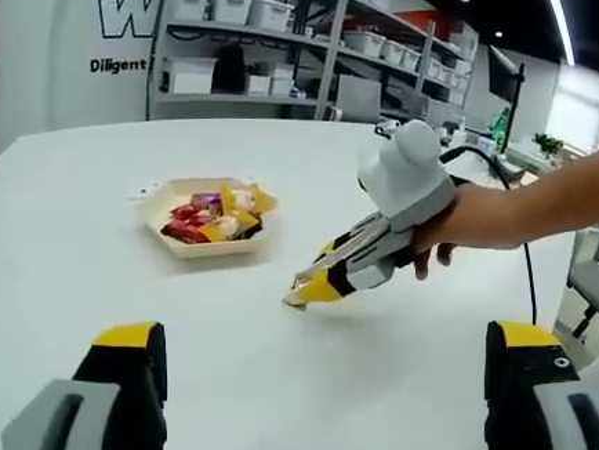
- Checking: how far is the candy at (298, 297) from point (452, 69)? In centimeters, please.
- approx 462.4 centimeters
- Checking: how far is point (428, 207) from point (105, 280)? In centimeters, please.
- approx 35.3 centimeters
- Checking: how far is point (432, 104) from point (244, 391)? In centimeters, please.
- approx 356.1 centimeters
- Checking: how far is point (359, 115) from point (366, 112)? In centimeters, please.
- approx 10.1 centimeters
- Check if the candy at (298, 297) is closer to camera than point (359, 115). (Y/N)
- Y
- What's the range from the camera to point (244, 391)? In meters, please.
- About 0.219 meters.
